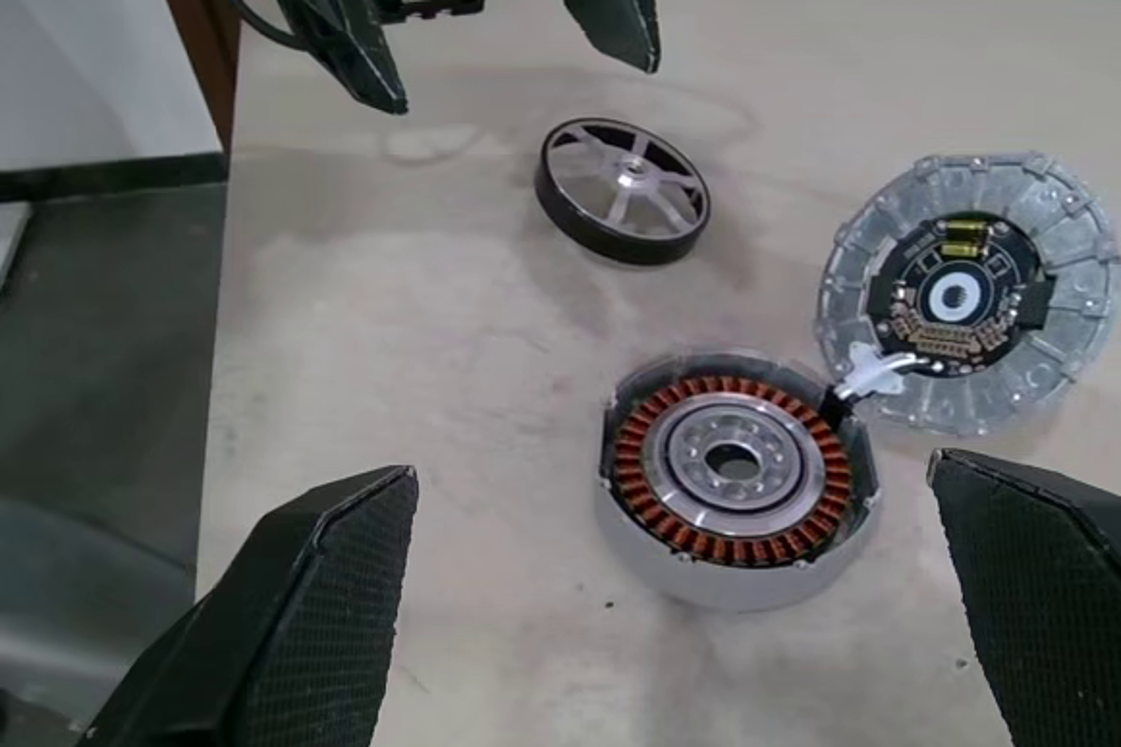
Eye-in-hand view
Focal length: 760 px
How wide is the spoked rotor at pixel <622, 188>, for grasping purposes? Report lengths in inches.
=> about 3.2 inches
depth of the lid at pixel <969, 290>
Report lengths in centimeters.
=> about 24.1 centimeters
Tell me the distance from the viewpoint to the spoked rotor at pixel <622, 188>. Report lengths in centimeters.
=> about 34.3 centimeters
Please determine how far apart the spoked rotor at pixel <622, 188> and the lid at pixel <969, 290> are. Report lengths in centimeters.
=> about 16.3 centimeters
